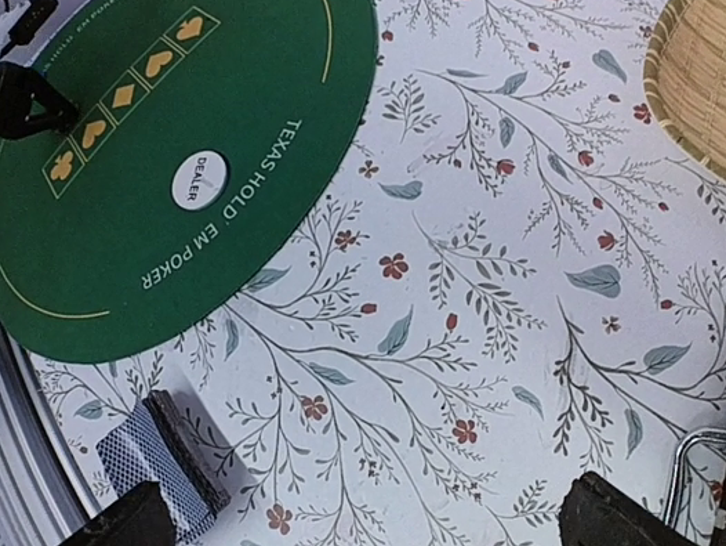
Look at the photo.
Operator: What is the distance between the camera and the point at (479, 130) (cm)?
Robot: ~29.0cm
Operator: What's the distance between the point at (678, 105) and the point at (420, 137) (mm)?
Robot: ~175mm
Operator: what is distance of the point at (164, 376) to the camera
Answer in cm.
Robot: ~29.8cm
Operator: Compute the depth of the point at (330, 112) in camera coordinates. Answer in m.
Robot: ~0.319m
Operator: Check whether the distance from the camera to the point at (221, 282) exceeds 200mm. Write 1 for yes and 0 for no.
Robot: 1
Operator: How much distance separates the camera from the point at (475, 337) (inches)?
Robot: ~10.1in
